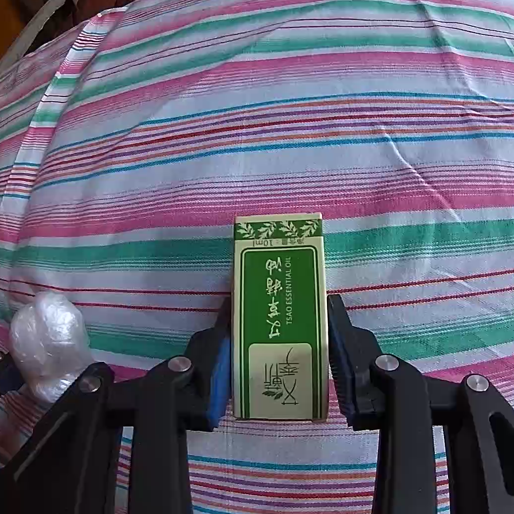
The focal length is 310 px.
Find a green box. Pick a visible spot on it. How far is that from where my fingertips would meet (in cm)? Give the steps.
Where the fingertips would meet: at (282, 310), depth ~ 12.9 cm
Green box: at (280, 346), depth ~ 9.1 cm
Forward = object depth - fingertip depth = 9.1 - 12.9 = -3.8 cm
Right of the fingertips ~ -0.1 cm
Down from the fingertips ~ 0.1 cm
Total distance = sqrt(forward**2 + right**2 + down**2) = sqrt((-3.8)**2 + (-0.1)**2 + 0.1**2) = 3.8 cm
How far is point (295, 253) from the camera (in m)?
0.101
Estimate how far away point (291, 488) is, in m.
0.094
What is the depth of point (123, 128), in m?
0.175
